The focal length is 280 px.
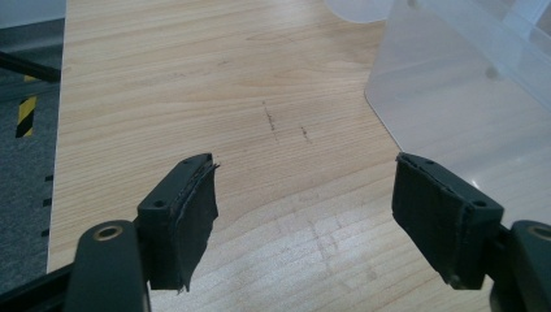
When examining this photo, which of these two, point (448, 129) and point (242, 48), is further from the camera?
point (242, 48)

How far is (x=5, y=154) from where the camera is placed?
0.86 m

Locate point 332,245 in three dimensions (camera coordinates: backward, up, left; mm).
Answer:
(-185, -59, -37)

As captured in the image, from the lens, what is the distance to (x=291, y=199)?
0.20 meters

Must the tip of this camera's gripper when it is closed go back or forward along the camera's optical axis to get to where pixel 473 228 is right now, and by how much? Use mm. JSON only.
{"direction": "back", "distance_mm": 43}

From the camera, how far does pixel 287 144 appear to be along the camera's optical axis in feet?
0.79

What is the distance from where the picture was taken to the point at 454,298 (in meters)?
0.18

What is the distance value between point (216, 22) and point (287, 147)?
0.717ft

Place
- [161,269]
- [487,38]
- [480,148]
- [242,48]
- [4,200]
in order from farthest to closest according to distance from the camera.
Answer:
[4,200] > [242,48] > [480,148] > [487,38] > [161,269]

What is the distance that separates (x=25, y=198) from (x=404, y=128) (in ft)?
3.25

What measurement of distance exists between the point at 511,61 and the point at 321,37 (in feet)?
0.93

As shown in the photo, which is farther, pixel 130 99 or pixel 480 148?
pixel 130 99

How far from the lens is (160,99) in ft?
0.81

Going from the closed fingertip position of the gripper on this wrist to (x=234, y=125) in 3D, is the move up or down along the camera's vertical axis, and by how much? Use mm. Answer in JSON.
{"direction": "up", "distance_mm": 33}

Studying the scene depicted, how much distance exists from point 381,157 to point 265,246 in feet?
0.45

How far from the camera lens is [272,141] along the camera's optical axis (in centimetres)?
24.0

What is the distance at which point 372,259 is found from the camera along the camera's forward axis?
7.23 inches

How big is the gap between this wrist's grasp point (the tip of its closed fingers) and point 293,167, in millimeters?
111

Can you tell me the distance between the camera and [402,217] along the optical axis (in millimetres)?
106

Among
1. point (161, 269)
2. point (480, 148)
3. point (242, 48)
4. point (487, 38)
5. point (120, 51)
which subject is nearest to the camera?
point (161, 269)

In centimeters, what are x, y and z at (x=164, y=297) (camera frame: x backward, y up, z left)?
(-14.7, -7.4, 5.9)

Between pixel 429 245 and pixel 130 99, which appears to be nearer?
pixel 429 245

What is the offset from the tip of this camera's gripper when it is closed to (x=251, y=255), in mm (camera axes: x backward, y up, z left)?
(-57, -53, 25)

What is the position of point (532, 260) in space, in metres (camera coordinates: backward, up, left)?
(-0.057, -0.021, -0.052)

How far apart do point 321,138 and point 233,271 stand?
13.9cm

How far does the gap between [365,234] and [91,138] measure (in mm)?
210

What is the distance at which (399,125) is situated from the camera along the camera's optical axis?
0.795ft
